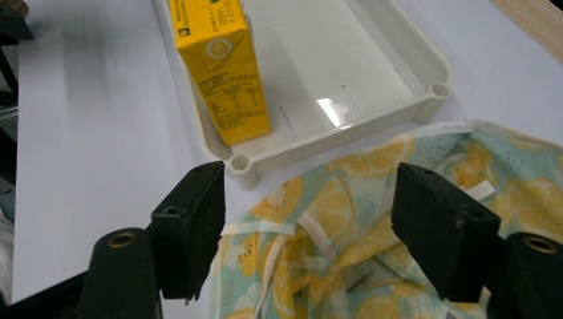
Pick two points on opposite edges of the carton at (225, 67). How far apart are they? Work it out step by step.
Real size: about 4.1 cm
Edges: (190, 75), (256, 61)
Apparent size = sqrt((256 - 190)^2 + (75 - 61)^2) = 67 px
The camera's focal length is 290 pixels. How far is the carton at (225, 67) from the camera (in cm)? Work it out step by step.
Distance from the camera = focal length * real size / apparent size = 290 * 4.1 / 67 = 17.7 cm
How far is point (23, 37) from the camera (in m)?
0.210
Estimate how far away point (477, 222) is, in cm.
6.6
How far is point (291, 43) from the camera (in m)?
0.305
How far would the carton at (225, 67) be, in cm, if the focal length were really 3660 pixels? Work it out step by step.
Distance from the camera = focal length * real size / apparent size = 3660 * 4.1 / 67 = 224.0 cm
